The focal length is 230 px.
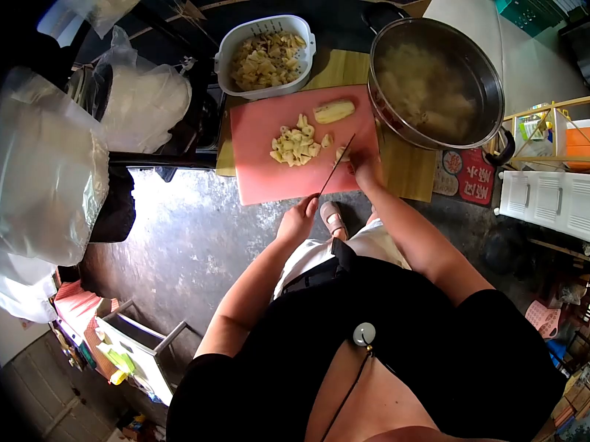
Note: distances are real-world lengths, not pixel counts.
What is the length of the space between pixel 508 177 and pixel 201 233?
1958 mm

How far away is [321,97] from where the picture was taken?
523mm

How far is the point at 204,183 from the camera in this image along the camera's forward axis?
134.0 cm

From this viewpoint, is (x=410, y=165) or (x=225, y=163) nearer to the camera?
(x=410, y=165)

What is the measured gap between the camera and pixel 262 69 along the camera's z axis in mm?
454

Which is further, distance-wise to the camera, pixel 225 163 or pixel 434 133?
pixel 225 163

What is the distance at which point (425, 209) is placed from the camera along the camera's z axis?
112.7cm

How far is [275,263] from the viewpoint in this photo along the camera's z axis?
1.342 feet

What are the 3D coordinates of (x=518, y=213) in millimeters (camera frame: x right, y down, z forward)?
(1226, -55, 789)

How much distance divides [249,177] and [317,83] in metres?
0.30

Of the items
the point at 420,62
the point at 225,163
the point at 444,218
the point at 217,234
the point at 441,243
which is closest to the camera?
the point at 441,243

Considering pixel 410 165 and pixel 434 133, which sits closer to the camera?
pixel 434 133

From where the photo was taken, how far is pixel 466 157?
101.5 cm

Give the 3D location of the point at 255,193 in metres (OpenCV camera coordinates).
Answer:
(-0.101, -0.070, 0.574)

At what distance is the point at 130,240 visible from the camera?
146.6cm

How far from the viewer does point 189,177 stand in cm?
133.7

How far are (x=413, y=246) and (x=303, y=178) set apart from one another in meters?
0.31

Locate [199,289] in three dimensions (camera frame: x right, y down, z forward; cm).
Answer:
(-67.6, 47.0, 143.8)

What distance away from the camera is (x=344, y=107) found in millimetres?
468

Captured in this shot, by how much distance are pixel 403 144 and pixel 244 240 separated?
107.0cm

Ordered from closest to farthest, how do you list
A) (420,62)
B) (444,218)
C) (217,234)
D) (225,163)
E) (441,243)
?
(441,243) < (420,62) < (225,163) < (444,218) < (217,234)

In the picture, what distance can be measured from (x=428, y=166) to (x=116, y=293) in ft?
8.30

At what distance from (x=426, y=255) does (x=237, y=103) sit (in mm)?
587
